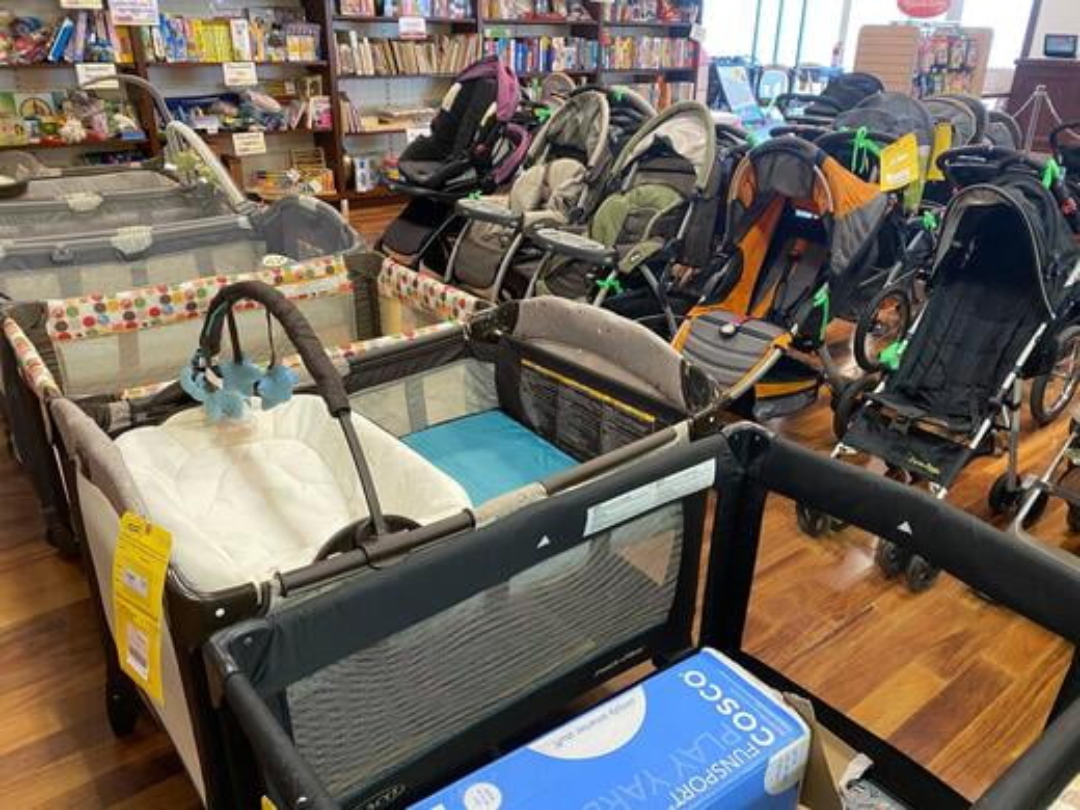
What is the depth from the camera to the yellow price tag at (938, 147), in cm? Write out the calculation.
Edges: (945, 121), (934, 180)
True size across the view ≈ 26.4 cm
Apparent size = √((945 − 934)² + (180 − 121)²) = 60 px
Focal length ≈ 840 px
Depth = focal length × true size / apparent size = 840 × 26.4 / 60 = 369.6 cm
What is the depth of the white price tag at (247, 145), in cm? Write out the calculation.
Edges: (232, 144), (266, 144)
True size across the view ≈ 20.6 cm
Apparent size = 266 − 232 = 34 px
Depth = focal length × true size / apparent size = 840 × 20.6 / 34 = 508.9 cm
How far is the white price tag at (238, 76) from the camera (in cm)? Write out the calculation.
Edges: (222, 74), (257, 74)
True size across the view ≈ 20.4 cm
Apparent size = 257 − 222 = 35 px
Depth = focal length × true size / apparent size = 840 × 20.4 / 35 = 489.6 cm
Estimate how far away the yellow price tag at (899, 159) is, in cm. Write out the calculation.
Edges: (900, 136), (900, 189)
True size across the view ≈ 17.6 cm
Apparent size = 189 − 136 = 53 px
Depth = focal length × true size / apparent size = 840 × 17.6 / 53 = 278.9 cm
